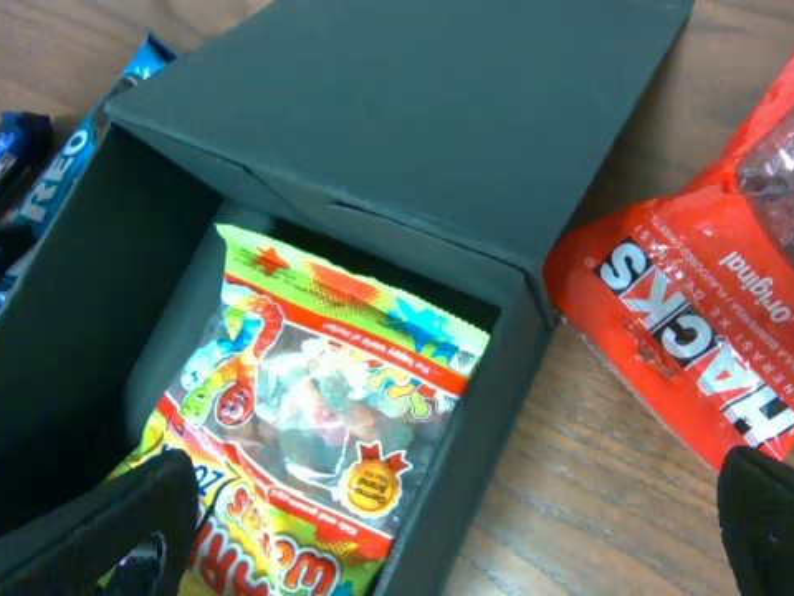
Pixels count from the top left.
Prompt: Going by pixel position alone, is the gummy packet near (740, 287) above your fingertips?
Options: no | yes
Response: yes

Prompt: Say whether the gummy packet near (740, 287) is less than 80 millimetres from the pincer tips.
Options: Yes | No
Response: No

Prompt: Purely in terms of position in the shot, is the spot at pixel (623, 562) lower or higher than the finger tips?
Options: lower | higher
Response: lower

